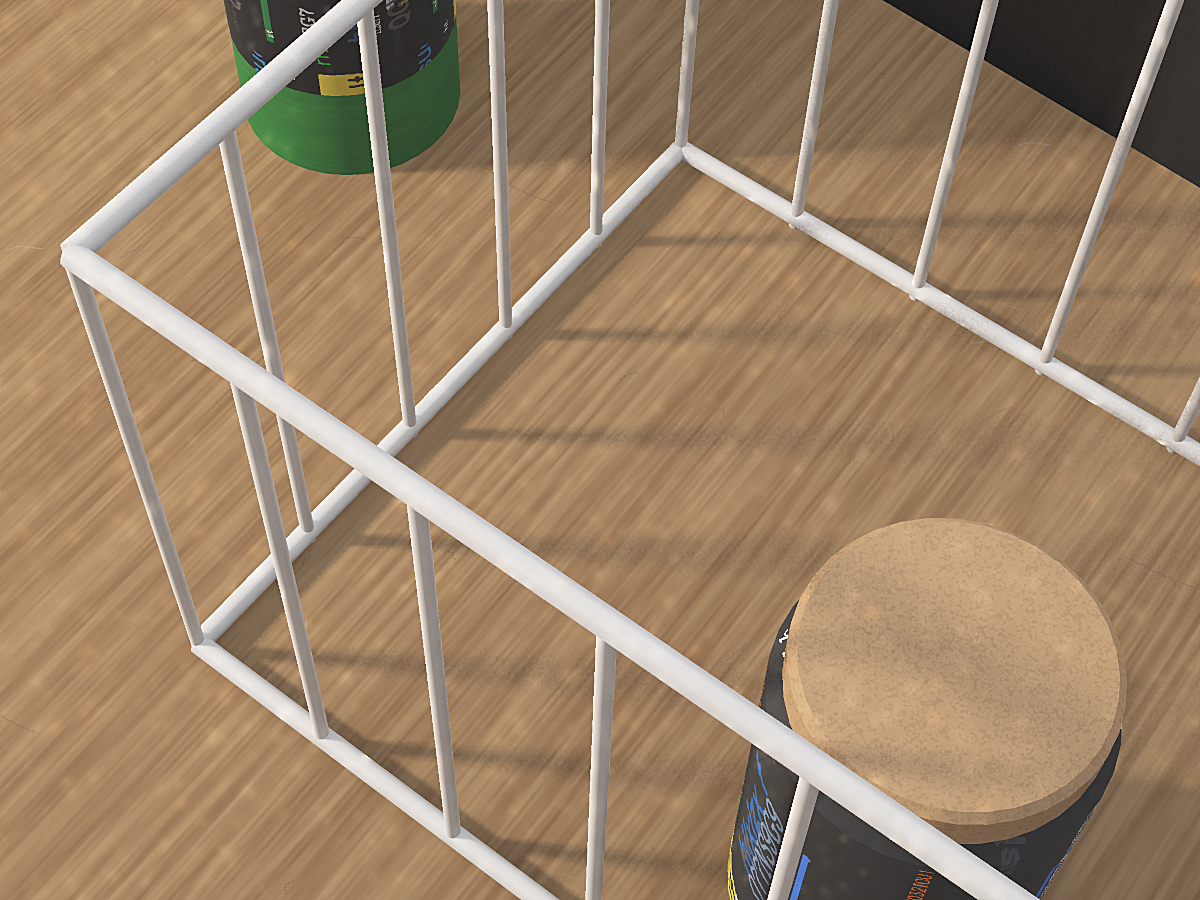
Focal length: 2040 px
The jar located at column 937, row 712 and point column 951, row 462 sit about twenty-one centimetres from each other.
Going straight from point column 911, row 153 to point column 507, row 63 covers fifteen centimetres.
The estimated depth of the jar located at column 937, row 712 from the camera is forty-four centimetres.
